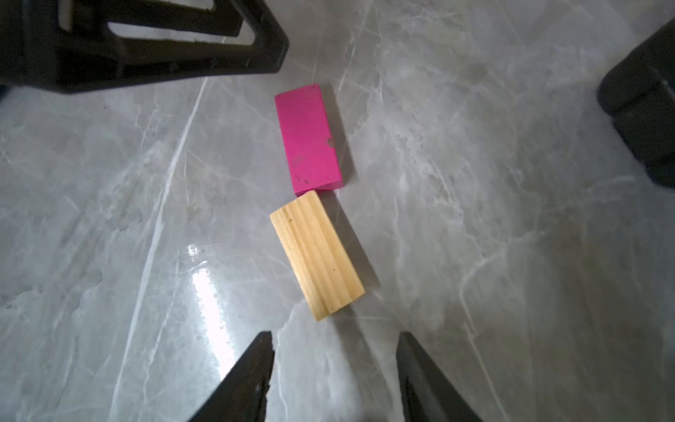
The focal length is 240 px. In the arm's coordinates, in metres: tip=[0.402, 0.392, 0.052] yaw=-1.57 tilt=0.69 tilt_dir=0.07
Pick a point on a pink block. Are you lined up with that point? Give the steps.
Pink block: pixel (303, 120)
Where the gripper would land, going straight down: (340, 324)
Offset right in the picture ≈ -0.022 m
Offset up in the picture ≈ 0.107 m
Picture right, in the arm's axes = (cos(yaw), sin(yaw)) = (cos(-1.57), sin(-1.57)) = (0.001, -1.000)
Picture up, in the arm's axes = (-sin(yaw), cos(yaw)) = (1.000, 0.001)
Move = offset right × picture right + offset up × picture up = -0.022 × (0.001, -1.000) + 0.107 × (1.000, 0.001) = (0.107, 0.022) m
New position = tip + move = (0.402, 0.392) + (0.107, 0.022) = (0.509, 0.414) m
Length of the move = √(0.107² + 0.022²) = 0.109 m
Lined up (within 0.02 m)? 0.109 ≥ 0.02, so no
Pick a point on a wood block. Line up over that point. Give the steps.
Wood block: pixel (331, 286)
Where the gripper would land, going straight down: (340, 324)
Offset right in the picture ≈ -0.004 m
Offset up in the picture ≈ 0.019 m
Picture right, in the arm's axes = (cos(yaw), sin(yaw)) = (cos(-1.57), sin(-1.57)) = (0.001, -1.000)
Picture up, in the arm's axes = (-sin(yaw), cos(yaw)) = (1.000, 0.001)
Move = offset right × picture right + offset up × picture up = -0.004 × (0.001, -1.000) + 0.019 × (1.000, 0.001) = (0.019, 0.004) m
New position = tip + move = (0.402, 0.392) + (0.019, 0.004) = (0.421, 0.396) m
Length of the move = √(0.019² + 0.004²) = 0.019 m
Already lined up (within 0.02 m)? 0.019 < 0.02, so yes
